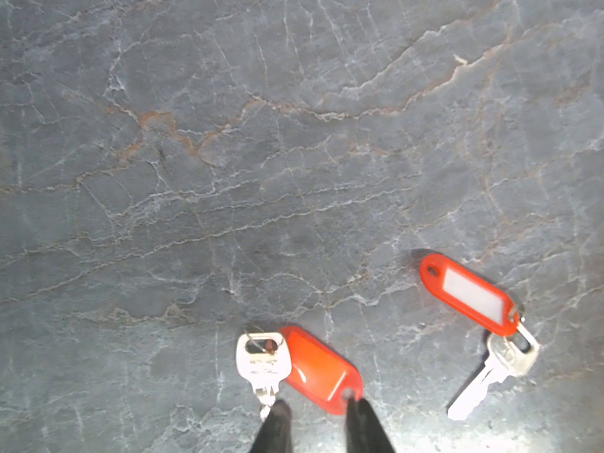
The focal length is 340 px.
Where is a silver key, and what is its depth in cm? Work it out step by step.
Pixel: (263, 358)
Opposite edges: (247, 380), (290, 358)
Size in pixels = sqrt((290 - 247)^2 + (380 - 358)^2) = 48 px
True size: about 2.2 cm
Depth = focal length * true size / size in pixels = 340 * 2.2 / 48 = 15.6 cm
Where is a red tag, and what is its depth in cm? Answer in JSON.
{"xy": [453, 283], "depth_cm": 15.2}
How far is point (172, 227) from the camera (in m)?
0.153
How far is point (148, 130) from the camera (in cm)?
15.4
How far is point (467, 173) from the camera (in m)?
0.162
